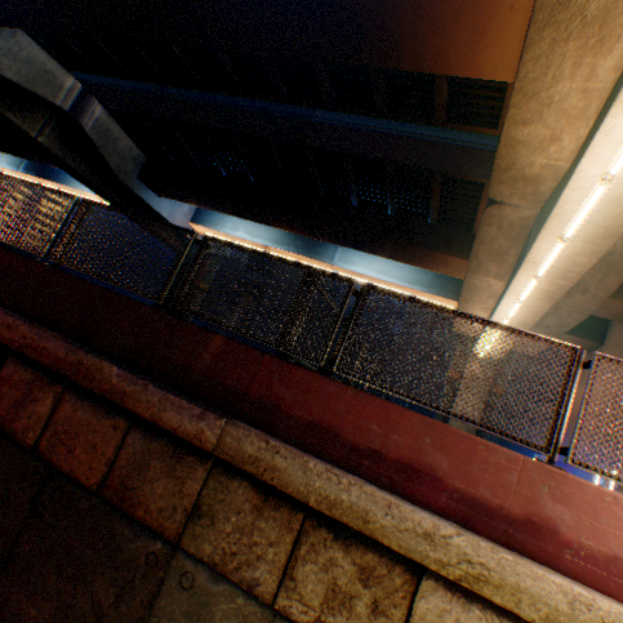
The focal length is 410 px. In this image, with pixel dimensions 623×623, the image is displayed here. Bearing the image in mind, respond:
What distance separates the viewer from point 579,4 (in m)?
5.50

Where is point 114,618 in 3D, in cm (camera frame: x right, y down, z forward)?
(-215, 334, 458)

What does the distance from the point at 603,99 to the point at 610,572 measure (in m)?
6.82

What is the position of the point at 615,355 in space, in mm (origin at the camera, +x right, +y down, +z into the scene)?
(12643, 1791, 17366)

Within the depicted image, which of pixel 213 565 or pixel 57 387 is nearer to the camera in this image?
pixel 213 565

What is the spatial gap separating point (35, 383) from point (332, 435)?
13.7ft

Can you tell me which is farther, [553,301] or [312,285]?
[553,301]

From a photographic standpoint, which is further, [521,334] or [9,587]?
[9,587]

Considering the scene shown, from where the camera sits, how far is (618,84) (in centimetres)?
602

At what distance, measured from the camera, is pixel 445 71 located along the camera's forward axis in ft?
27.4

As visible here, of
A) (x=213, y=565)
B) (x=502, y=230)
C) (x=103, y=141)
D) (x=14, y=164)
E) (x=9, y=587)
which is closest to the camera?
(x=213, y=565)

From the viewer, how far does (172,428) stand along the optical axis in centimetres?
481

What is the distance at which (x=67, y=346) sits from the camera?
5.51 m

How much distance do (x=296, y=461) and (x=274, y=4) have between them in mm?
8906

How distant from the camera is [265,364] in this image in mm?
5138

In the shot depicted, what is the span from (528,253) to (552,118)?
4.37 metres

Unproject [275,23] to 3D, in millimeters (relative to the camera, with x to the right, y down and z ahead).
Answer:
(-793, -6300, 8822)

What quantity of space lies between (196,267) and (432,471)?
13.6ft

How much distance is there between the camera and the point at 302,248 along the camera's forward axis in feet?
80.8

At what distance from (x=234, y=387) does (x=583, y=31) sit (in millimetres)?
6952

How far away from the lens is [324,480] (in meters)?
4.24

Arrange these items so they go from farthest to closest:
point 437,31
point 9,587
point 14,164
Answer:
point 14,164 > point 437,31 > point 9,587

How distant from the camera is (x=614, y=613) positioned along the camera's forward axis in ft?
11.2
